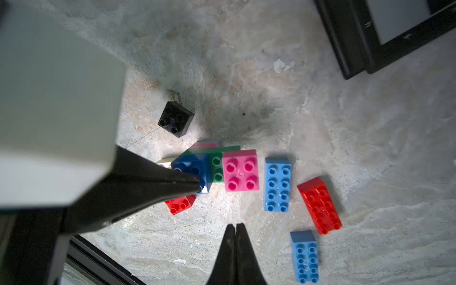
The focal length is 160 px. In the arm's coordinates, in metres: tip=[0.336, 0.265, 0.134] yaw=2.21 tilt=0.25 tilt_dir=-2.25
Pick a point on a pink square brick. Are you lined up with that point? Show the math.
Pink square brick: pixel (239, 161)
Going straight down, the gripper lands at: (236, 188)
Gap right in the image: about 0.002 m
Gap up in the image: about 0.023 m
Image right, in the arm's axes = (cos(yaw), sin(yaw)) = (cos(2.21), sin(2.21)) = (-0.597, 0.803)
Image up, in the arm's axes = (-sin(yaw), cos(yaw)) = (-0.803, -0.597)
Move = gap right * image right + gap up * image up = 0.002 * (-0.597, 0.803) + 0.023 * (-0.803, -0.597) = (-0.020, -0.012) m
New position = tip + move = (0.336, 0.265) + (-0.020, -0.012) = (0.316, 0.253) m
Length of the move = sqrt((-0.020)^2 + (-0.012)^2) = 0.023 m
Lined up (within 0.02 m)? 0.023 >= 0.02, so no
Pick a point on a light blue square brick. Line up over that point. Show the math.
Light blue square brick: pixel (279, 167)
Going straight down, the gripper lands at: (236, 188)
Gap right in the image: about 0.051 m
Gap up in the image: about -0.004 m
Image right, in the arm's axes = (cos(yaw), sin(yaw)) = (cos(2.21), sin(2.21)) = (-0.597, 0.803)
Image up, in the arm's axes = (-sin(yaw), cos(yaw)) = (-0.803, -0.597)
Move = gap right * image right + gap up * image up = 0.051 * (-0.597, 0.803) + (-0.004) * (-0.803, -0.597) = (-0.027, 0.043) m
New position = tip + move = (0.336, 0.265) + (-0.027, 0.043) = (0.309, 0.308) m
Length of the move = sqrt((-0.027)^2 + 0.043^2) = 0.051 m
Lined up before moving (within 0.02 m)? 0.051 >= 0.02, so no
